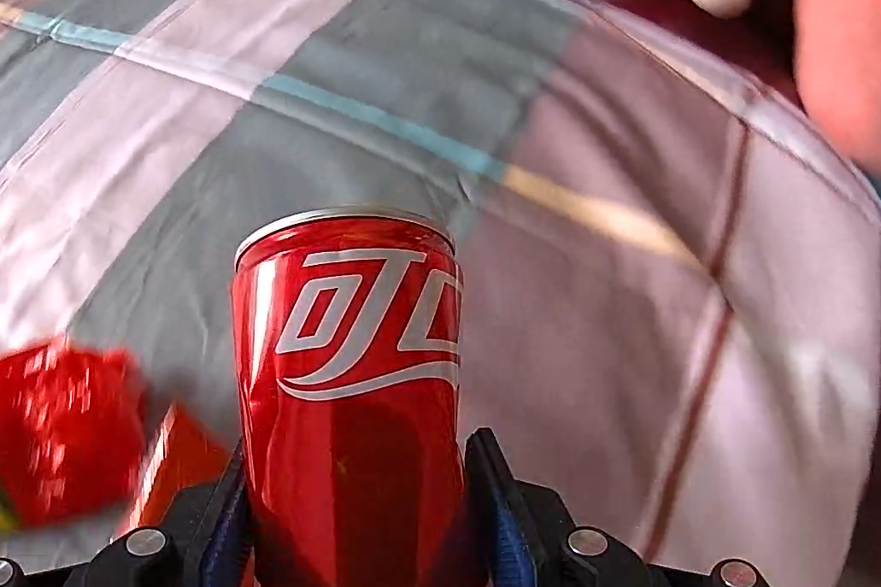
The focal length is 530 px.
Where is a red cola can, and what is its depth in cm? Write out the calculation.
Position in the image: (344, 300)
Edge pixels: (245, 451), (456, 438)
Apparent size = √((456 − 245)² + (451 − 438)²) = 211 px
Actual size ≈ 4.0 cm
Depth = focal length × actual size ÷ apparent size = 530 × 4.0 ÷ 211 = 10.0 cm
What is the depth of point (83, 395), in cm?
19.4
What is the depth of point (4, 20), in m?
0.35
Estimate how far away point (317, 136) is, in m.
0.28
